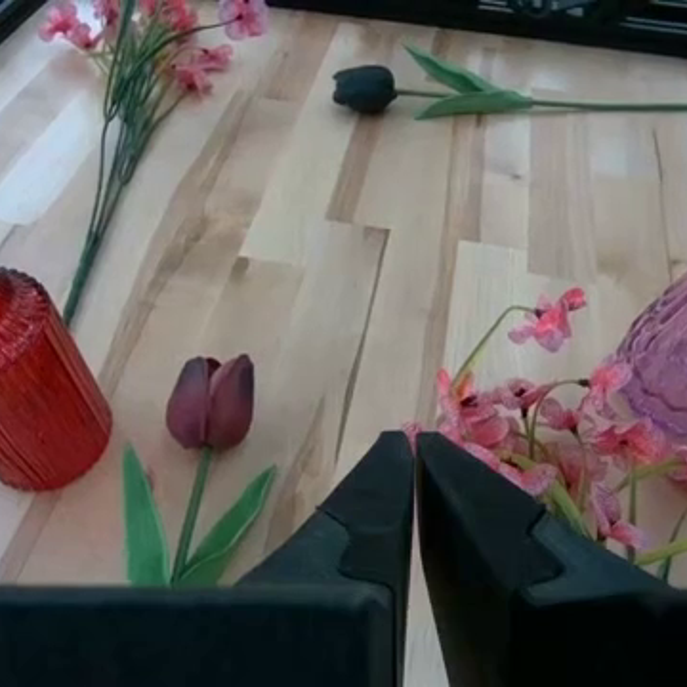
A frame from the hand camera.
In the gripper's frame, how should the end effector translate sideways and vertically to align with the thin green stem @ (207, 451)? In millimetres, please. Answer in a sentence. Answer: The in-plane displacement from the gripper axis to the thin green stem @ (207, 451) amounts to 83 millimetres to the left and 91 millimetres down.
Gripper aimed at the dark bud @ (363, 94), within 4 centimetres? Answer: No.
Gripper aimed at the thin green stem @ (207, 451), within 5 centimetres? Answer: No.
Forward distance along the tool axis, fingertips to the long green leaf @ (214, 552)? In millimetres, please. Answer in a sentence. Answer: The forward distance from the fingertips along the approach axis to the long green leaf @ (214, 552) is 122 millimetres.
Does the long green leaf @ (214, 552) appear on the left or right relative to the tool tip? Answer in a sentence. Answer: Aligning the TCP with the long green leaf @ (214, 552) requires a shift to the left.
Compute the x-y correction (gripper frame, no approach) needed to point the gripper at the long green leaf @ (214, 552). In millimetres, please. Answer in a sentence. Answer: Aligning the claw with the long green leaf @ (214, 552) in the tool frame takes 72 millimetres to the left and 117 millimetres down.
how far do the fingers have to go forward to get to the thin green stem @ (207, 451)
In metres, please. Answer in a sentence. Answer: Projected onto the approach axis, the distance from the fingertips to the thin green stem @ (207, 451) comes to 0.163 metres.
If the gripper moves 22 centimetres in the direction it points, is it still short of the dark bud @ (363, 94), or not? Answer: Yes.
